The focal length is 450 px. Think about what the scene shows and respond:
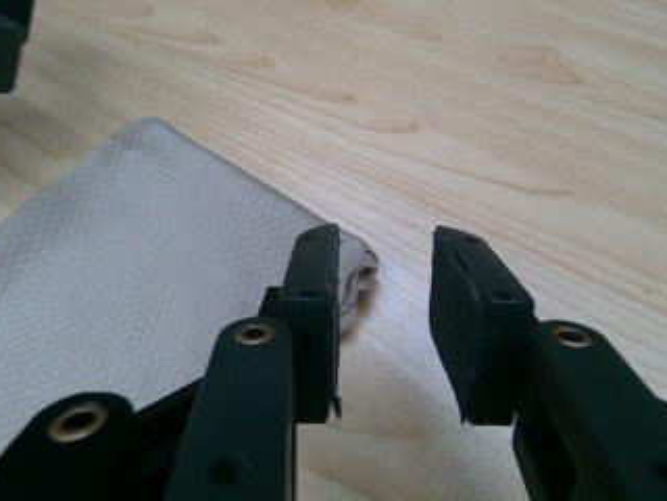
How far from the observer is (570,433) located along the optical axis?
0.055m

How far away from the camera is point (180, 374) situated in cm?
13.9

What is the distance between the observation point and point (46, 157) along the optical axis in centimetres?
19.8

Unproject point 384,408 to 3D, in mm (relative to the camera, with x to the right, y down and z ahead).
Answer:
(15, 46, 131)

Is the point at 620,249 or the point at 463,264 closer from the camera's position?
the point at 463,264

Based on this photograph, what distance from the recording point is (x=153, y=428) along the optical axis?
6.7 centimetres

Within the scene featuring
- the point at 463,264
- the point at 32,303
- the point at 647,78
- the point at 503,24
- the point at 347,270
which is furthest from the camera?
the point at 503,24

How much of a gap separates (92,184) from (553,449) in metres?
0.184

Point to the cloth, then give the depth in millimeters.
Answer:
(117, 251), 169 millimeters

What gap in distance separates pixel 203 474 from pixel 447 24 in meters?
0.229

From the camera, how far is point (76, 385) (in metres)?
0.142

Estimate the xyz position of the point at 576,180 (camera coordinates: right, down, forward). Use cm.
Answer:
(9.1, -2.6, 16.6)

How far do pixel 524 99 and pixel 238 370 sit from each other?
176 millimetres

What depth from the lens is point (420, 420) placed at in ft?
0.420

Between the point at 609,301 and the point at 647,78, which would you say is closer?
the point at 609,301

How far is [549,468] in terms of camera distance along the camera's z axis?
0.063 m

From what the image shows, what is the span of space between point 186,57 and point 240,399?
210mm

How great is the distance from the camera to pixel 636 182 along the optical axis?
0.163 meters
